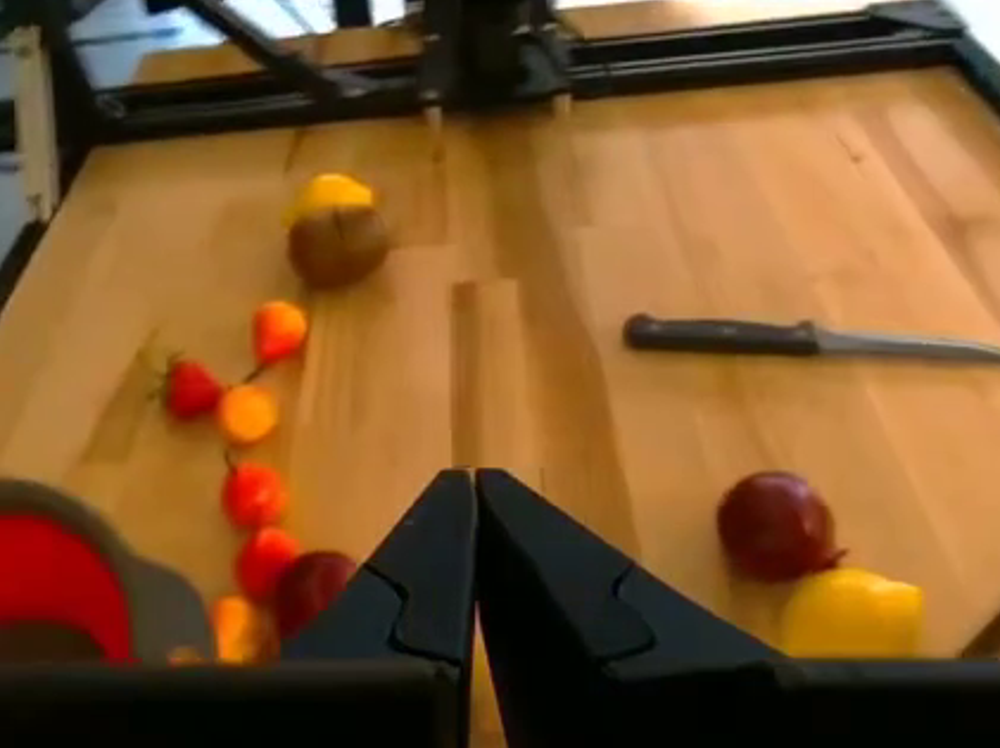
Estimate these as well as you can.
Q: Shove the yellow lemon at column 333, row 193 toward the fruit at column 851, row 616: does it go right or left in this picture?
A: right
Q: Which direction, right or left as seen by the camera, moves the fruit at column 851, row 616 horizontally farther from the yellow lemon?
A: right
